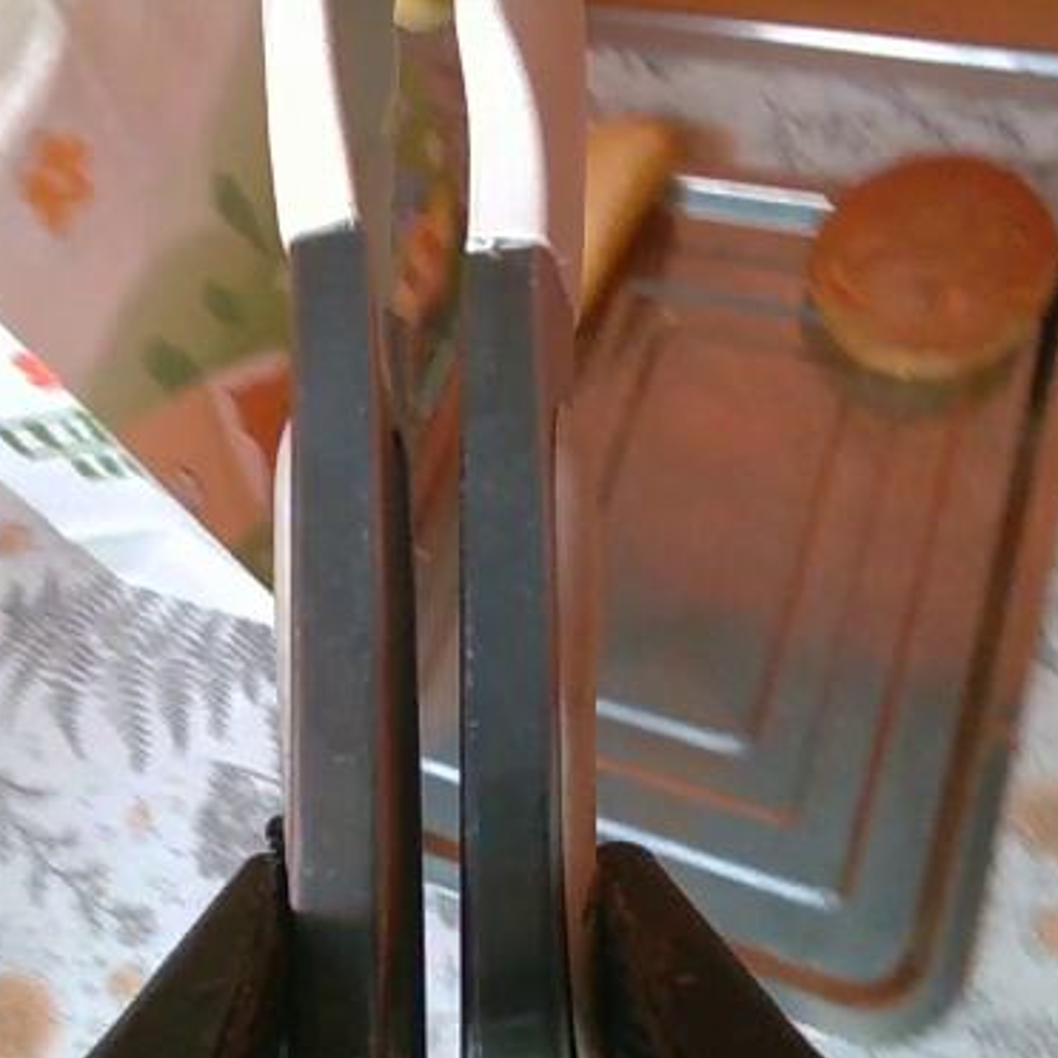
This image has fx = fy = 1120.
For my lab report, what is the width of the round brown bun at (936, 252) (millimeters)? Just the number.
96
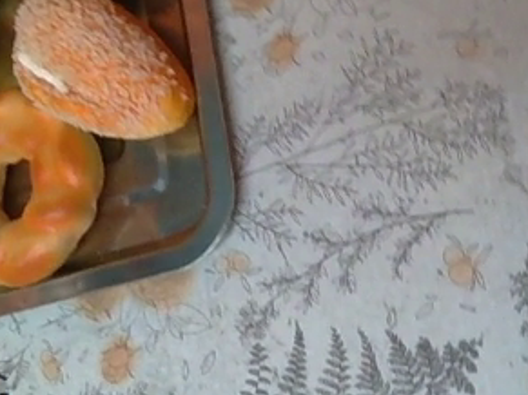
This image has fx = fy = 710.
For my lab report, what is the width of the oval sesame bun at (91, 66) (millimeters)? Just the number.
59
